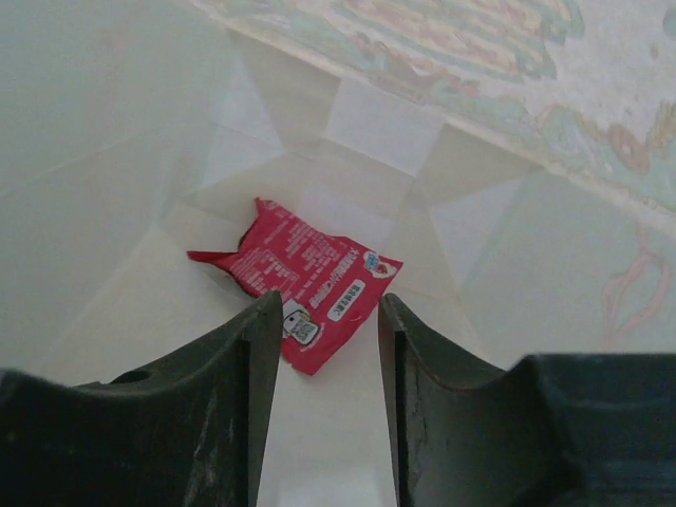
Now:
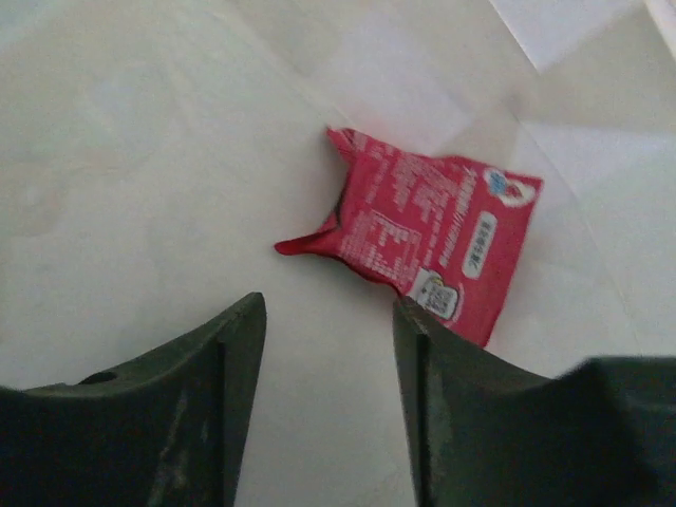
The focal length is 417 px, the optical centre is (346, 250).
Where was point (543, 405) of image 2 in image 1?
on the gripper
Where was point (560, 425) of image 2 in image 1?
on the gripper
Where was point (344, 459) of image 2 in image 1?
hidden
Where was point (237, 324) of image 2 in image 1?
on the gripper
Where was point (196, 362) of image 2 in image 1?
on the gripper
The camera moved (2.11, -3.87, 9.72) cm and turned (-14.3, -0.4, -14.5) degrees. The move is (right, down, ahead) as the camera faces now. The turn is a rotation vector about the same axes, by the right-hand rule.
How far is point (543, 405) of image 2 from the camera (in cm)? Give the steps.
Match in image 1: it moves with the camera, so can't triangulate
Estimated depth ≈ 4.2 cm
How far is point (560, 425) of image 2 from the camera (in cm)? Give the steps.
Match in image 1: it moves with the camera, so can't triangulate
Estimated depth ≈ 4.0 cm
